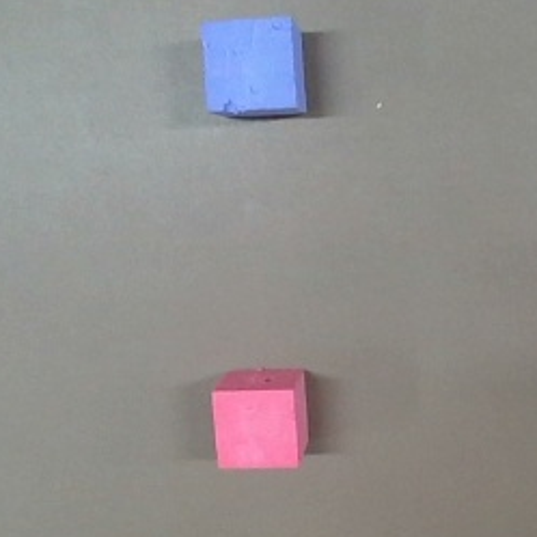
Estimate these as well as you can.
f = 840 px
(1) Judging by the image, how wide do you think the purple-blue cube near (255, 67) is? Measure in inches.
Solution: 2.5 inches
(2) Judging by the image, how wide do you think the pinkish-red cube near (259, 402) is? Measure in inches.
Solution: 2.6 inches
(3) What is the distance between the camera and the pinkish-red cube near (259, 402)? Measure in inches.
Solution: 23.4 inches
